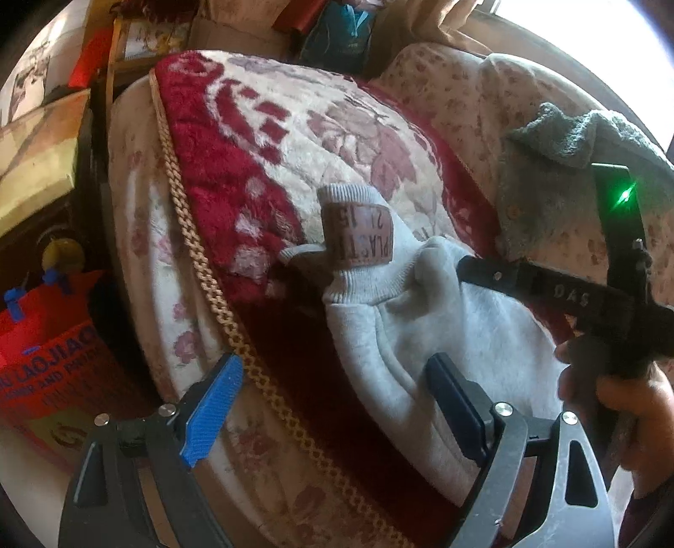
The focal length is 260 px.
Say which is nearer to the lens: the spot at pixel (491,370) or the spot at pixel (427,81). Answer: spot at pixel (491,370)
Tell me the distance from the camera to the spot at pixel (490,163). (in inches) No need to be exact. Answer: 16
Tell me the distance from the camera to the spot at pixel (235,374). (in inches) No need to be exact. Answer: 4
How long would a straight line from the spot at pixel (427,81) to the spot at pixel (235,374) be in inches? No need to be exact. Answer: 28
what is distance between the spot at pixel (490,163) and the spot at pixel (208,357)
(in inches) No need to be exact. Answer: 22
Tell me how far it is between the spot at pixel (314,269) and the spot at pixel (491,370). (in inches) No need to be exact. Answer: 5
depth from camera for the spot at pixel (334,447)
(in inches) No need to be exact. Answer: 5
